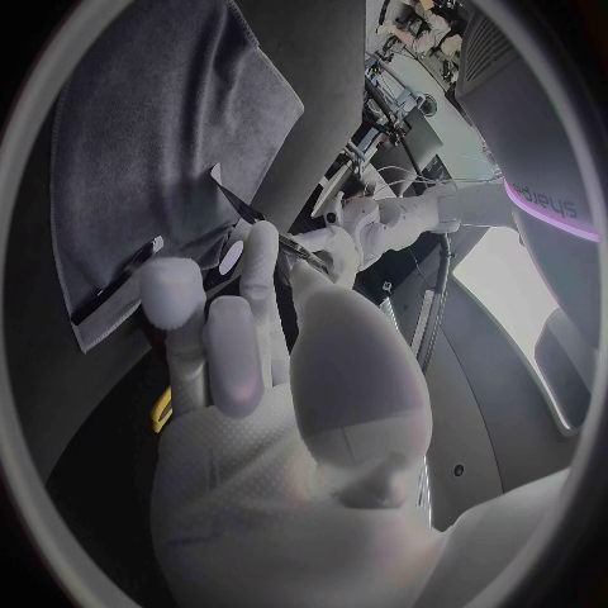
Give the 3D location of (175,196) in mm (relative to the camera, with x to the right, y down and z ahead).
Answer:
(-139, -96, 145)

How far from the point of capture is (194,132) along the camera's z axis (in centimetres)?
10.8

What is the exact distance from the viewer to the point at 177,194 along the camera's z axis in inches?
5.77

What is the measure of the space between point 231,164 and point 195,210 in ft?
0.230

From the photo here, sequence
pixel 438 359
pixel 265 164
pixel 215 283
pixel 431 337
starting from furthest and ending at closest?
pixel 438 359 > pixel 431 337 > pixel 215 283 > pixel 265 164

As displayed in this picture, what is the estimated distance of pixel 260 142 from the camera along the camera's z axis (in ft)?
0.673

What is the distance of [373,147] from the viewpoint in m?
1.103

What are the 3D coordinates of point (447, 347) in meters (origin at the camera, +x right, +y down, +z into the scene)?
(1.531, 0.365, 1.348)

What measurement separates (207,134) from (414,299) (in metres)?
2.826

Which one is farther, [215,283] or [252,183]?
[215,283]

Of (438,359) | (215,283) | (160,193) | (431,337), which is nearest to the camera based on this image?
(160,193)

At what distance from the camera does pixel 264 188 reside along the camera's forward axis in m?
0.320

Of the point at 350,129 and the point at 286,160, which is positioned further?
the point at 350,129

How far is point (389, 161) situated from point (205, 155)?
1.463 m

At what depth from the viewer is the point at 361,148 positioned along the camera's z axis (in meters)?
1.022

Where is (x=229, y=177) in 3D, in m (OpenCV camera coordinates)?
(-0.101, -0.146, 0.208)

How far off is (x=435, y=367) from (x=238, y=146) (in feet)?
6.705

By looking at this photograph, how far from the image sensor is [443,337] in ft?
4.716

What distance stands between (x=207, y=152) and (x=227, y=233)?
0.500 feet

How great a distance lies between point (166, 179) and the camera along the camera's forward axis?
0.117 meters

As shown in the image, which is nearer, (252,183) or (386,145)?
(252,183)

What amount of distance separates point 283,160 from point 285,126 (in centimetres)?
8.2

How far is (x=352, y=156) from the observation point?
1230mm
